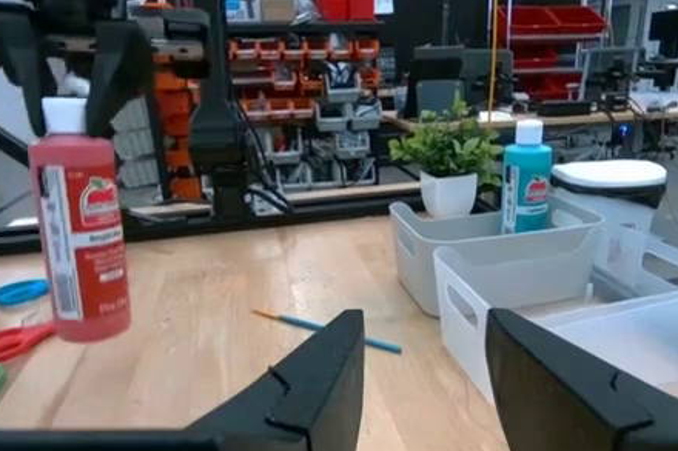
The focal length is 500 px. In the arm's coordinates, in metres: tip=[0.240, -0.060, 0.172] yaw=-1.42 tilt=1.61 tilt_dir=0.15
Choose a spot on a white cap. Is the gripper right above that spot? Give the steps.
White cap: at (62, 108)
Going straight down, the gripper lands: below the image
Offset right in the image ≈ -0.206 m
Offset up in the image ≈ 0.224 m
Image right, in the arm's axes = (cos(yaw), sin(yaw)) = (cos(-1.42), sin(-1.42)) = (0.150, -0.989)
Image up, in the arm's axes = (-sin(yaw), cos(yaw)) = (0.989, 0.150)
Move = offset right * image right + offset up * image up = -0.206 * (0.150, -0.989) + 0.224 * (0.989, 0.150) = (0.191, 0.237) m
Target = tip + move = (0.240, -0.060) + (0.191, 0.237) = (0.431, 0.177) m
Distance to move = sqrt(0.191^2 + 0.237^2) = 0.304 m
Lined up (within 0.02 m)? 0.304 >= 0.02, so no
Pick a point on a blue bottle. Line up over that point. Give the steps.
Blue bottle: at (529, 157)
Going straight down, the gripper lands: below the image
Offset right in the image ≈ 0.150 m
Offset up in the image ≈ 0.422 m
Image right, in the arm's axes = (cos(yaw), sin(yaw)) = (cos(-1.42), sin(-1.42)) = (0.150, -0.989)
Image up, in the arm's axes = (-sin(yaw), cos(yaw)) = (0.989, 0.150)
Move = offset right * image right + offset up * image up = 0.150 * (0.150, -0.989) + 0.422 * (0.989, 0.150) = (0.440, -0.085) m
Target = tip + move = (0.240, -0.060) + (0.440, -0.085) = (0.680, -0.145) m
Distance to move = sqrt(0.440^2 + (-0.085)^2) = 0.448 m
Already lined up (within 0.02 m)? 0.448 >= 0.02, so no
